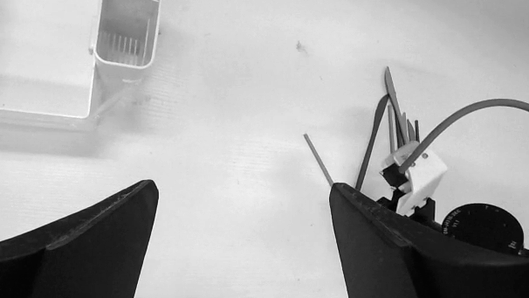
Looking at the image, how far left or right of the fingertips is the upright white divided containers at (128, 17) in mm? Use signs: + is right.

-112

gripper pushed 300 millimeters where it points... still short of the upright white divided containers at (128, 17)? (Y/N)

N

